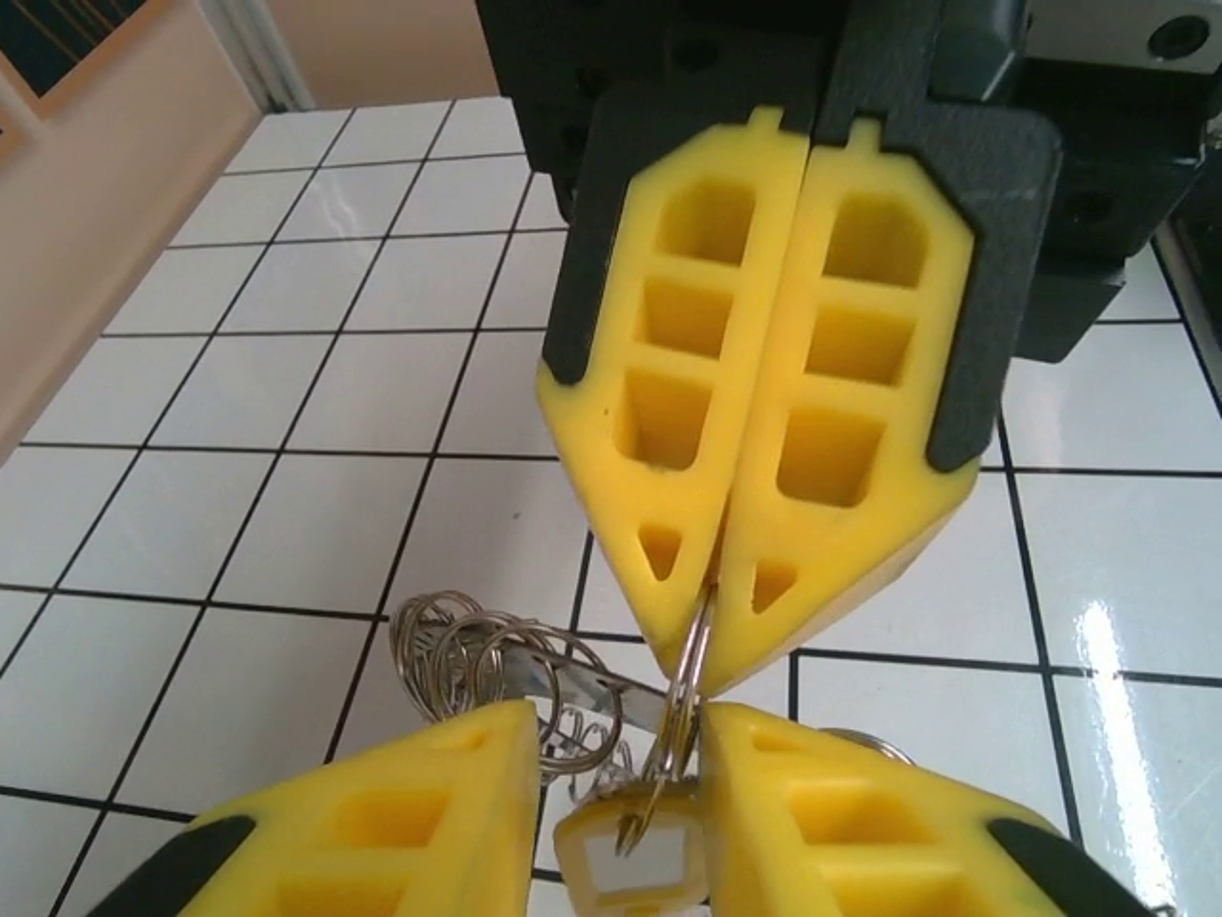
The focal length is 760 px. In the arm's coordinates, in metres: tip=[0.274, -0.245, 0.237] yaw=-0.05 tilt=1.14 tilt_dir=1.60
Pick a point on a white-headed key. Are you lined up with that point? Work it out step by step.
White-headed key: at (629, 862)
Going straight down, the gripper lands at: (632, 765)
Offset right in the picture: about -0.005 m
Offset up in the picture: about -0.007 m
Picture right, in the arm's axes = (cos(yaw), sin(yaw)) = (cos(-0.05), sin(-0.05)) = (0.999, -0.050)
Picture up, in the arm's axes = (-sin(yaw), cos(yaw)) = (0.050, 0.999)
Move = offset right * picture right + offset up * picture up = -0.005 * (0.999, -0.050) + (-0.007) * (0.050, 0.999) = (-0.005, -0.007) m
Target = tip + move = (0.274, -0.245) + (-0.005, -0.007) = (0.269, -0.252) m
Length of the move = sqrt((-0.005)^2 + (-0.007)^2) = 0.009 m
Lined up (within 0.02 m)? 0.009 < 0.02, so yes
